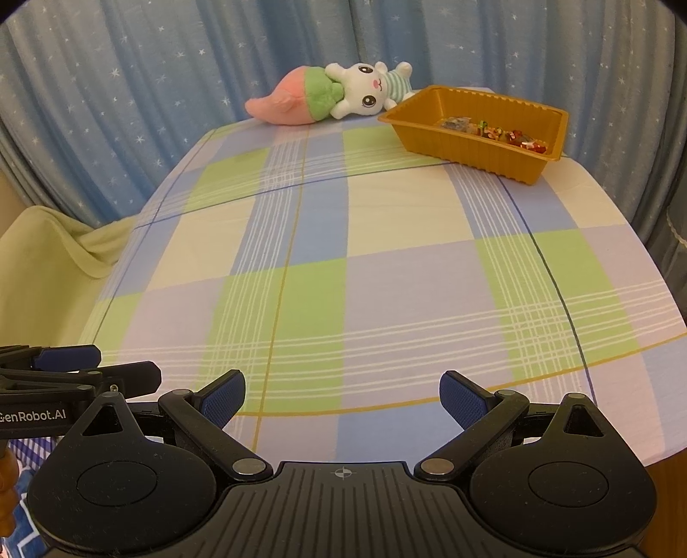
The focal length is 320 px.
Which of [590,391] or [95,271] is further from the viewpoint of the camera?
[95,271]

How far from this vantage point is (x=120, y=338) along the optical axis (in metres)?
0.362

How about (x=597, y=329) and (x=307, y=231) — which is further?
(x=307, y=231)

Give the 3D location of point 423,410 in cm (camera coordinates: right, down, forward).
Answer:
(6.4, 9.0, 24.0)

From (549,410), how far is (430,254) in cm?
27.7

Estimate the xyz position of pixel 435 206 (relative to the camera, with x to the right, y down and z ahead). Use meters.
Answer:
(0.118, -0.115, 0.388)

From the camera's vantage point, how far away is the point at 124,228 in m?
0.992

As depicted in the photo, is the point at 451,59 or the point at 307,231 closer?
the point at 307,231

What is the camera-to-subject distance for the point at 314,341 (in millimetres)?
303

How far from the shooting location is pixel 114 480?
0.142 feet

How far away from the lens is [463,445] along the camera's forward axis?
0.064m

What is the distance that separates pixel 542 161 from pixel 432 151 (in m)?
0.173

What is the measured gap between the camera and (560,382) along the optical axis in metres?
0.222

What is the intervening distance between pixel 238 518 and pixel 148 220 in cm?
64.3

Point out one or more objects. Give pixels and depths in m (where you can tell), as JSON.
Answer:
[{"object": "orange plastic tray", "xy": [430, 135], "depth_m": 0.413}, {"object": "checked tablecloth", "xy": [378, 275], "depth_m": 0.337}, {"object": "pale green cloth", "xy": [47, 266]}]

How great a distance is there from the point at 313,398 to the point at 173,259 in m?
0.320

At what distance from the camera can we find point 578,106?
0.636 m

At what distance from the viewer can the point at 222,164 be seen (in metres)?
0.603
